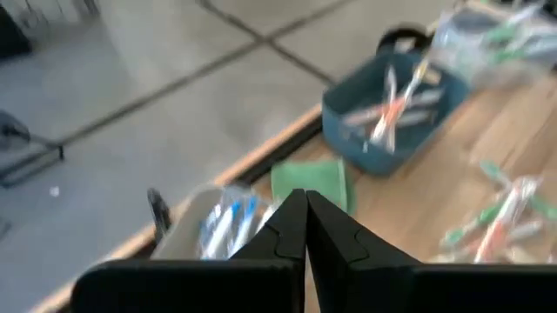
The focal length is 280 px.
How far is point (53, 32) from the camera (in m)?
2.19
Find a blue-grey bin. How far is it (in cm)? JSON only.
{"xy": [357, 92], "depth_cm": 44.7}
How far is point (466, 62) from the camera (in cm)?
51.1
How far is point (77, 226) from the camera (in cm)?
122.4
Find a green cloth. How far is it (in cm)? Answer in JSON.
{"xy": [319, 176], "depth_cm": 37.7}
